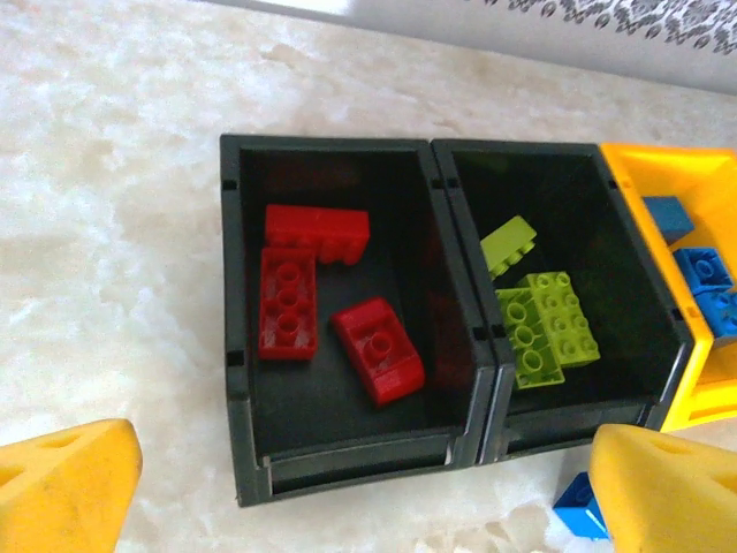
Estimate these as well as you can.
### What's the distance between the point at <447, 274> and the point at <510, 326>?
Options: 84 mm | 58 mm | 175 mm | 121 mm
84 mm

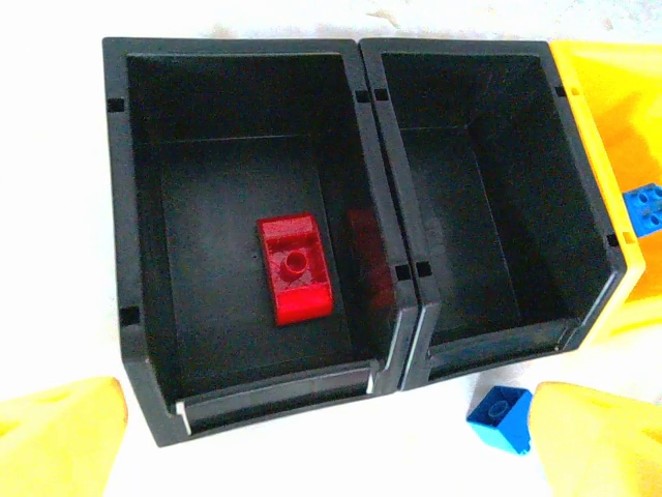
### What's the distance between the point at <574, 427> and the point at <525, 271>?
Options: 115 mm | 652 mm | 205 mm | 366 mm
205 mm

